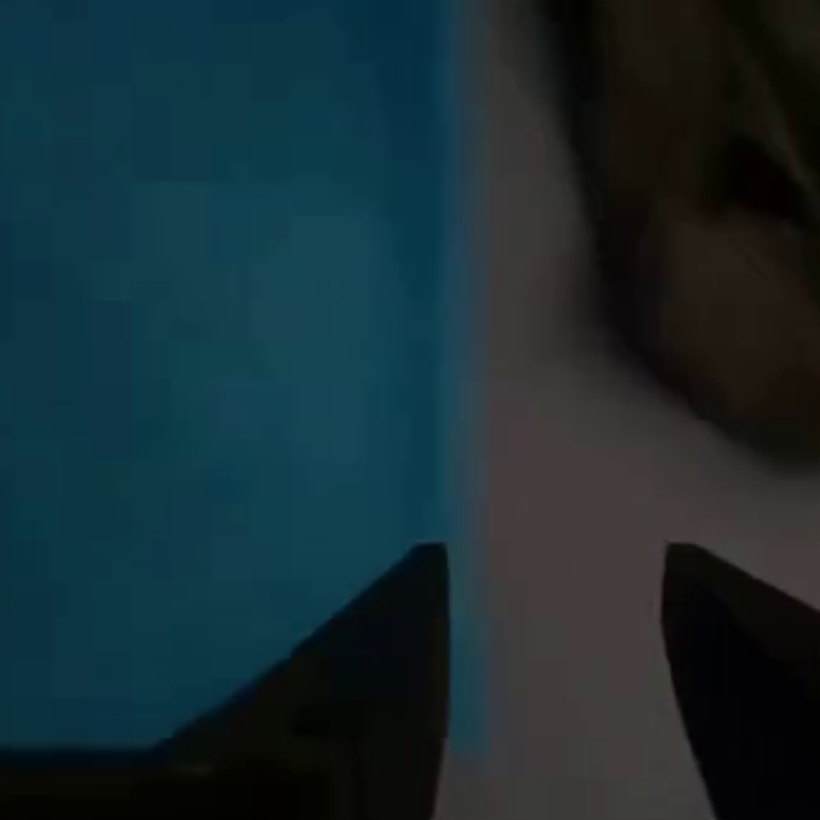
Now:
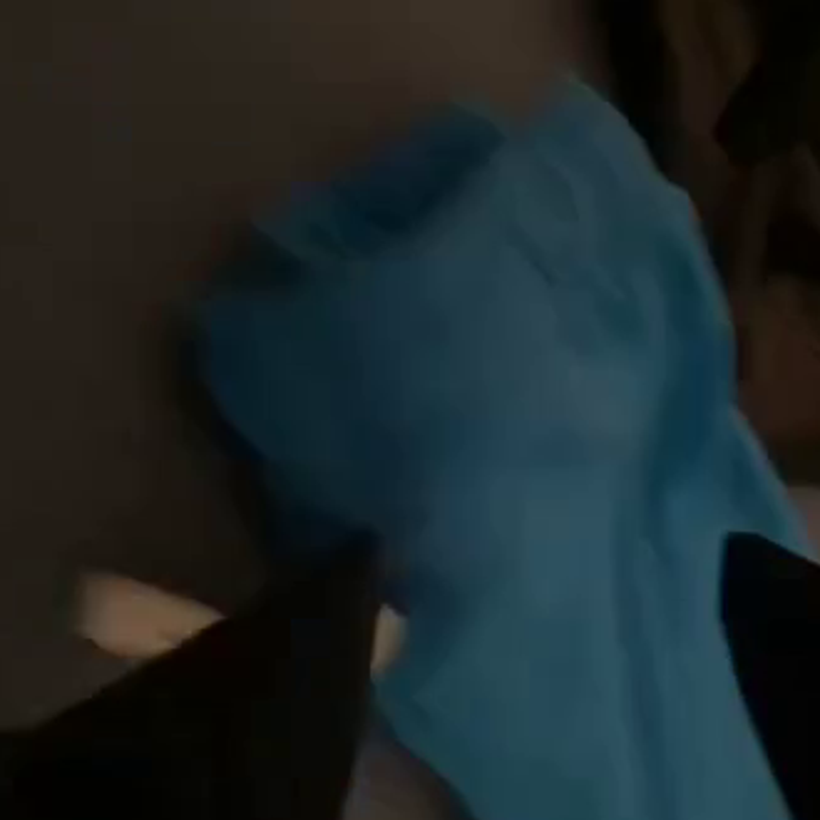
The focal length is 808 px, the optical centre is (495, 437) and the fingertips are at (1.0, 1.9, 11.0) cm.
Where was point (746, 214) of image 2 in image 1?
[684, 145]
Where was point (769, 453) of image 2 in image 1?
[730, 434]
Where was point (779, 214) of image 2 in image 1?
[727, 142]
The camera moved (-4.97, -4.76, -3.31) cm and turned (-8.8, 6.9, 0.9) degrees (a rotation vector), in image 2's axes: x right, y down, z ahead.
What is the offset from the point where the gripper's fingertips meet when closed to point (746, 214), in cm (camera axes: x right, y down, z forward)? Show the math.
Same point in image 1: (684, 145)
Lens distortion: small
With the camera's turn undone = (684, 145) rotated by (8.8, -6.9, -0.9) degrees = (587, 1)
Parallax in y = 1 − 214 = -213 px
Pixels from centre = 1 − 437 = -436 px
Depth = (focal length × move down − pixels from centre × move ahead) ÷ parallax = (808 × (-4.76) − (-436) × (-3.31)) ÷ (-213) = (-3846.08 − 1443.16) ÷ (-213) = -5289.24 ÷ (-213) = 24.8 cm
Right of the camera = (x − centre x) × depth ÷ focal length = (746 − 495) × 24.8 ÷ 808 = 7.7 cm
Down from the camera = (y − centre y) × depth ÷ focal length = (214 − 437) × 24.8 ÷ 808 = -6.8 cm
Offset = (right, down, depth) − fingertips = (7.7, -6.8, 24.8) − (1.0, 1.9, 11.0) = (6.7, -8.7, 13.8) cm
Between the fingers? no
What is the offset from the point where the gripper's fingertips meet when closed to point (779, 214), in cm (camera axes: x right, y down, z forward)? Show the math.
Same point in image 1: (727, 142)
Lens distortion: small
With the camera's turn undone = (727, 142) rotated by (8.8, -6.9, -0.9) degrees = (631, -1)
Parallax in y = -1 − 214 = -215 px
Pixels from centre = -1 − 437 = -438 px
Depth = (focal length × move down − pixels from centre × move ahead) ÷ parallax = (808 × (-4.76) − (-438) × (-3.31)) ÷ (-215) = (-3846.08 − 1449.78) ÷ (-215) = -5295.86 ÷ (-215) = 24.6 cm
Right of the camera = (x − centre x) × depth ÷ focal length = (779 − 495) × 24.6 ÷ 808 = 8.6 cm
Down from the camera = (y − centre y) × depth ÷ focal length = (214 − 437) × 24.6 ÷ 808 = -6.8 cm
Offset = (right, down, depth) − fingertips = (8.6, -6.8, 24.6) − (1.0, 1.9, 11.0) = (7.6, -8.7, 13.6) cm
Between the fingers? no
